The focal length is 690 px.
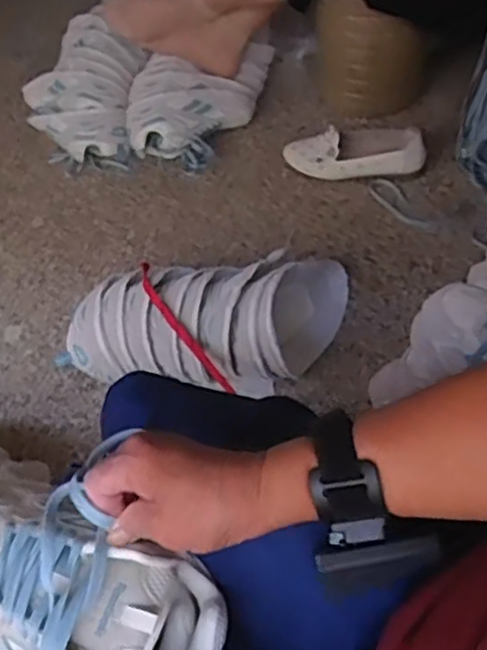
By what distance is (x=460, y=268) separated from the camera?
1.071 meters

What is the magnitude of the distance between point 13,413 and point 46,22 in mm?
1002

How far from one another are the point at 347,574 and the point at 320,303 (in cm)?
67.9

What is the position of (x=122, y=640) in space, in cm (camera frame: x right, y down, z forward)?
(-6.8, 17.7, 38.3)

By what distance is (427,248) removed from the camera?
110.2 cm

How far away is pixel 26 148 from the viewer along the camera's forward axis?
4.393ft

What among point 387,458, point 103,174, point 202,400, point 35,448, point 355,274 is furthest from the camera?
point 103,174

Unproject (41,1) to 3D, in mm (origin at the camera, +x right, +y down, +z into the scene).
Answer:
(-470, -753, 1575)

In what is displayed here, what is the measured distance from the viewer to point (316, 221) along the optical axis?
1.162m

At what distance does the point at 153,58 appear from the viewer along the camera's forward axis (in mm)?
1315

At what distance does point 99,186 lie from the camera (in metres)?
1.262

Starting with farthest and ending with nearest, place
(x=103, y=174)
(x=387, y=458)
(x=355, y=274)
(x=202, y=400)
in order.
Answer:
1. (x=103, y=174)
2. (x=355, y=274)
3. (x=202, y=400)
4. (x=387, y=458)

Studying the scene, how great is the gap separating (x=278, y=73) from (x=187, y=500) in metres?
1.160

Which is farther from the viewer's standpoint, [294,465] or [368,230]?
[368,230]

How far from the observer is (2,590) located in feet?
1.309

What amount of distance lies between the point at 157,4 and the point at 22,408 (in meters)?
0.778

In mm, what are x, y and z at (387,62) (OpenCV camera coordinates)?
(245, -448, 1190)

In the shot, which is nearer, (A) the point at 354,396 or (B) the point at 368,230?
(A) the point at 354,396

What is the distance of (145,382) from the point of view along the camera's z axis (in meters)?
0.550

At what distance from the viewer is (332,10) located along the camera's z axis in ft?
3.816

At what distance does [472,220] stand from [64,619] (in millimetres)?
936

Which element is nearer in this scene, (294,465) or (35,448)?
(294,465)

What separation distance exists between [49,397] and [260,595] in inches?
25.92
